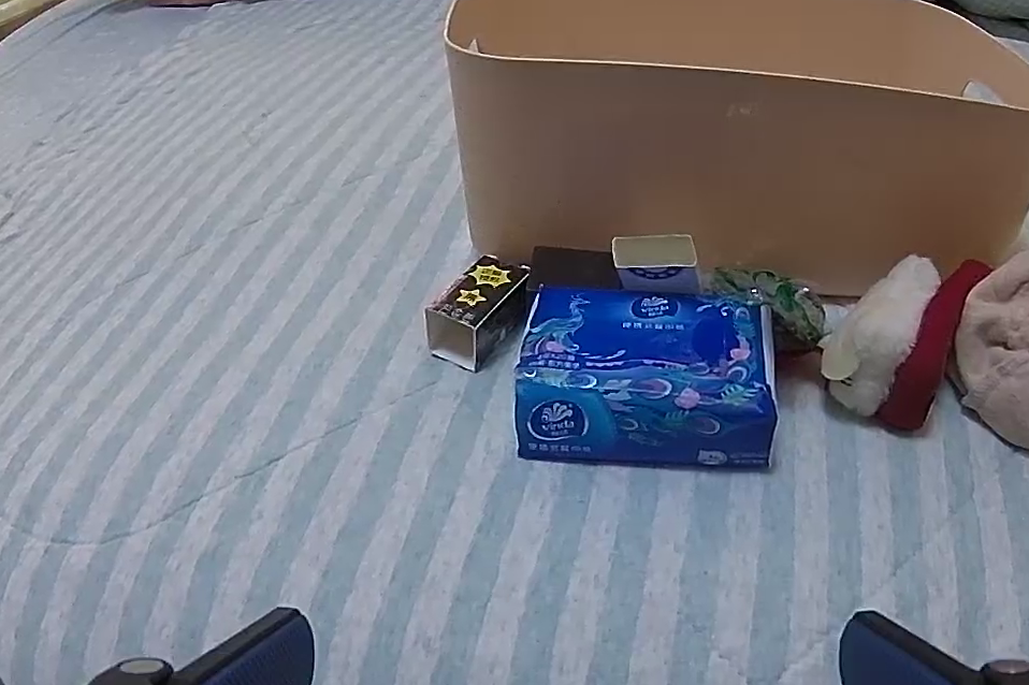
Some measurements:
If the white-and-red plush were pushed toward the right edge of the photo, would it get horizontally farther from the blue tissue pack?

Yes

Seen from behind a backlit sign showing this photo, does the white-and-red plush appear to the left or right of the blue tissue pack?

Left

